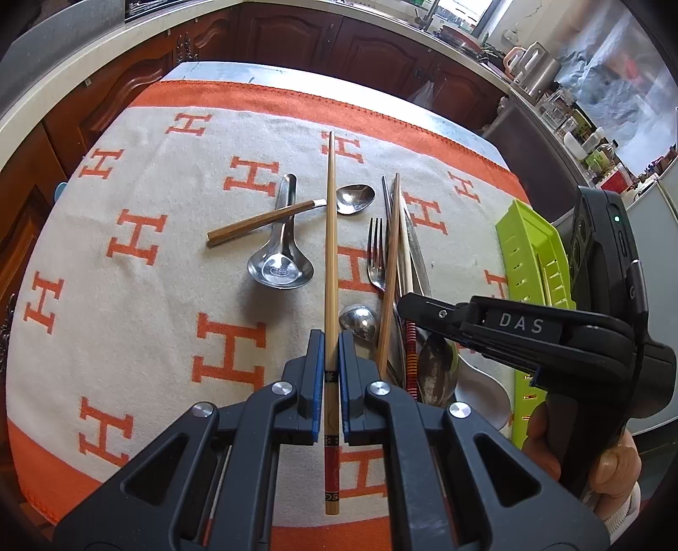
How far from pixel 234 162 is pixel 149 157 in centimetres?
9.2

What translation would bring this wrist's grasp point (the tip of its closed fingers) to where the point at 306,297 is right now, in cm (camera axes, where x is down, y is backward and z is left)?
(-1.3, -4.9, 1.7)

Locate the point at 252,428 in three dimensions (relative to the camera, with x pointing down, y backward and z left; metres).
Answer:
(0.045, -0.061, 0.022)

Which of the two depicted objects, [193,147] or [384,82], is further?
[384,82]

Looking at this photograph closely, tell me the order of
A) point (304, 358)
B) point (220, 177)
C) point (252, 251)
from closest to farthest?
point (304, 358) < point (252, 251) < point (220, 177)

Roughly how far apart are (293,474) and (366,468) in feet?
0.160

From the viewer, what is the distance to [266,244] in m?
0.183

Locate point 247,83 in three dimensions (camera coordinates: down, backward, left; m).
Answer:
(-0.255, -0.284, 0.118)

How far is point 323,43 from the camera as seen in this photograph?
2.200 feet

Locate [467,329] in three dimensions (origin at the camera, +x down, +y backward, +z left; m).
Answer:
(0.035, -0.128, -0.075)

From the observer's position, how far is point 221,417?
0.222ft

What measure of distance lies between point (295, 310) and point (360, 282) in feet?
0.180

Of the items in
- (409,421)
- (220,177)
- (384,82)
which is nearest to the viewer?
(409,421)

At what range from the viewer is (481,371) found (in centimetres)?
17.4

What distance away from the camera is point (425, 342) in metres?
0.174

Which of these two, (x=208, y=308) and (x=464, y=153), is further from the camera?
(x=464, y=153)

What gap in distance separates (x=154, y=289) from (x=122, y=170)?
138 millimetres

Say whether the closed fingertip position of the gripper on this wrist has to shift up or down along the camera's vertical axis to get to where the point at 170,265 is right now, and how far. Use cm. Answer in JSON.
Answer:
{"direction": "up", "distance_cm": 3.5}

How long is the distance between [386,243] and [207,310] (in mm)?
151

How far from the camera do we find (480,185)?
330mm

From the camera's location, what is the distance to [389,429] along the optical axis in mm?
63

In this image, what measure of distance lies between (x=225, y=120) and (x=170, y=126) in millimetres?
64

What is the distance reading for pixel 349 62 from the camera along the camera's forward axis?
2.441 feet

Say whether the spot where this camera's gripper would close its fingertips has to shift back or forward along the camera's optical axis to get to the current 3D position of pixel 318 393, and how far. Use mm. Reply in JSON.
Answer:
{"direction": "back", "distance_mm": 49}

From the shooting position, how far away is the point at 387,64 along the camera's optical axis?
0.739 meters

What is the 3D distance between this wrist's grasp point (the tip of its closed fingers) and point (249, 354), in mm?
59

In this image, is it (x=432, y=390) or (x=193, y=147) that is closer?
(x=432, y=390)
